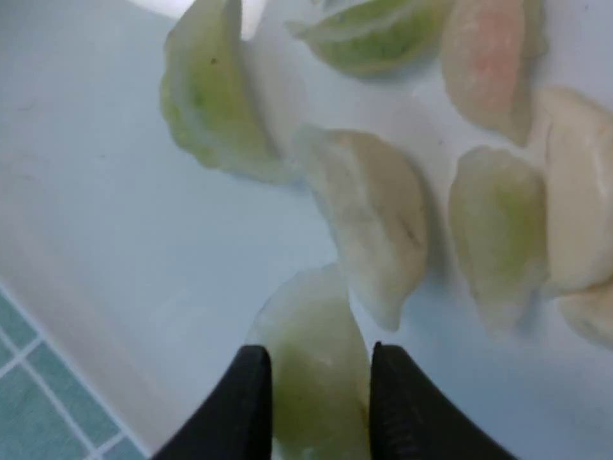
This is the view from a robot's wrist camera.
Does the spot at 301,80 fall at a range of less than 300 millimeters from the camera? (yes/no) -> Yes
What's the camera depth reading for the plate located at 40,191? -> 202 millimeters
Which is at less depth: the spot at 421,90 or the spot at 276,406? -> The spot at 276,406
